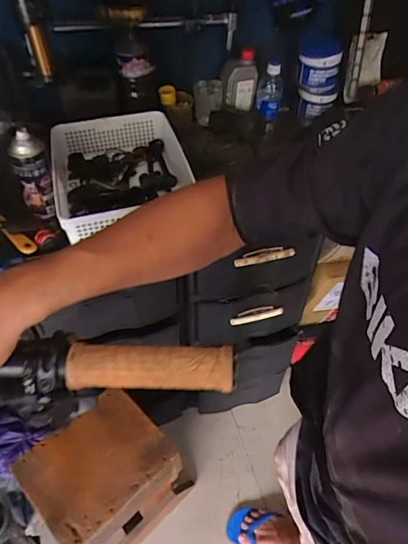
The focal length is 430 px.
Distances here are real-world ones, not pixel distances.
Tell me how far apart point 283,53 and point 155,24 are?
30.7 centimetres

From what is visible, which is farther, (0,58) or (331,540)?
(0,58)

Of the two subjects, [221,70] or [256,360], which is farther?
[256,360]

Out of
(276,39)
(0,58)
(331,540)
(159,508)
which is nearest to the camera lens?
(331,540)

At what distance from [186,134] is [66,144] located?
28.6cm

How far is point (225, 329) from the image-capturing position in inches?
43.41

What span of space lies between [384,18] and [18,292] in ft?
3.626

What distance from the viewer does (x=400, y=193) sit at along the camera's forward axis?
28.3 cm

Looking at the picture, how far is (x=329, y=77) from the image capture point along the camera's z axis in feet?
3.420

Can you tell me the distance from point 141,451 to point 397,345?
88.0 centimetres

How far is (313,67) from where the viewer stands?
3.338 feet

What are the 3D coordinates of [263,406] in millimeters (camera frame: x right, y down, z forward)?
(199, 451, 1445)

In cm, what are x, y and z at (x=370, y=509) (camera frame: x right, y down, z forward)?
(14.1, 20.1, 36.4)

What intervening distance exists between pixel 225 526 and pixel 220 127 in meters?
1.115

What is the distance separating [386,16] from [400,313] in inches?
41.13

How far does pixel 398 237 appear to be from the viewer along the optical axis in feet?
0.921

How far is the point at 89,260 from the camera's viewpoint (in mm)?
355

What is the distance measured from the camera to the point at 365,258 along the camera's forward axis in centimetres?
33.8

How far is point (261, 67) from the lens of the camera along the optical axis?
1.012m

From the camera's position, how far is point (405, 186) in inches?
10.93

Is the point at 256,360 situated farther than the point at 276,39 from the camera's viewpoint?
Yes

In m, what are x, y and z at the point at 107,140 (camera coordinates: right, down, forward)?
(-0.212, -0.290, 0.943)

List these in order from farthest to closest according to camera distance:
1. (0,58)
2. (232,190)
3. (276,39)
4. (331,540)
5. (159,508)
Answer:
1. (159,508)
2. (276,39)
3. (0,58)
4. (331,540)
5. (232,190)
